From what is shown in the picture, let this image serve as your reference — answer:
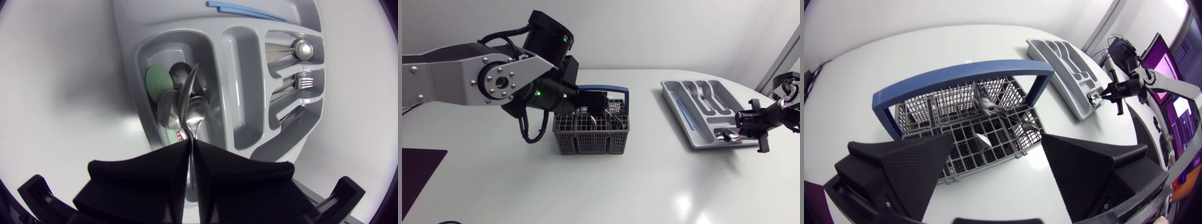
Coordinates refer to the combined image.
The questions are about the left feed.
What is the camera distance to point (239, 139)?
15.9 cm

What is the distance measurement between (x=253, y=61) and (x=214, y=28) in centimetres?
5.6

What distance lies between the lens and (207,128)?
0.497 feet

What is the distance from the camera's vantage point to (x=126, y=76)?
9.1 cm

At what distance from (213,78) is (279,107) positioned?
151 millimetres

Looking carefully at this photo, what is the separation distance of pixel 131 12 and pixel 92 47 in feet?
0.157

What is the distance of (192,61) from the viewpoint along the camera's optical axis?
13.2cm

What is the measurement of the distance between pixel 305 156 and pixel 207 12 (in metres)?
0.715

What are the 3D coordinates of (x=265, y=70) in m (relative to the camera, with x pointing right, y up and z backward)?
(0.072, 0.035, -0.125)

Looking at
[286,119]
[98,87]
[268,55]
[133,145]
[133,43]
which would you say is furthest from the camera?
[286,119]

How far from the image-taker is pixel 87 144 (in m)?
0.113

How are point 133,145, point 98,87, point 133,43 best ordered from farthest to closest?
point 133,145
point 98,87
point 133,43

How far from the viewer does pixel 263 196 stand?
0.099 feet

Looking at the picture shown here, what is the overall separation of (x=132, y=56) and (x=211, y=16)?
0.102 metres

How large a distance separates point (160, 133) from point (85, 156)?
94 mm

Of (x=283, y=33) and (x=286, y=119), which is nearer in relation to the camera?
(x=283, y=33)

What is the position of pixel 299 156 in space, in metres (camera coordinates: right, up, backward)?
(0.522, -0.258, -0.516)

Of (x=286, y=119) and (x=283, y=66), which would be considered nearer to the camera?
(x=283, y=66)

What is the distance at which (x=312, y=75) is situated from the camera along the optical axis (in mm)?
227

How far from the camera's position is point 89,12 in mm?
84

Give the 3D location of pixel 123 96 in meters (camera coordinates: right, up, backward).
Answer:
(-0.065, 0.007, -0.120)

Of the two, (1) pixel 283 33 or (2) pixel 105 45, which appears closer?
(2) pixel 105 45

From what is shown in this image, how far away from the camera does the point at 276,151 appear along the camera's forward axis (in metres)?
0.197
